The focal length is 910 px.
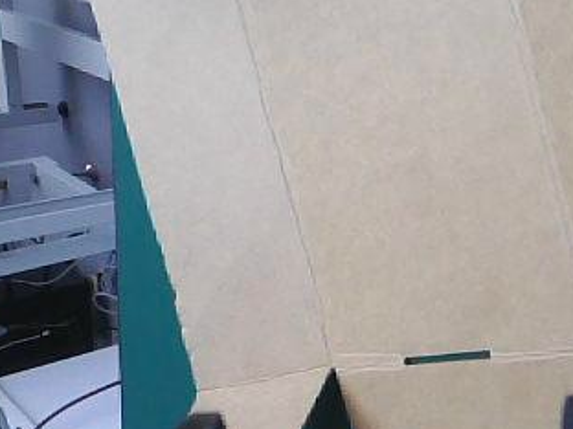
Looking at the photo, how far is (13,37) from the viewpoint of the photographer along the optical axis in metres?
3.153

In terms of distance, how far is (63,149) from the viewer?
3233 millimetres

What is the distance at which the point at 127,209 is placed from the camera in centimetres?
64.9

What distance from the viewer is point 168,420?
0.665 meters

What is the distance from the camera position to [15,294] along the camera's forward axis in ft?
8.237
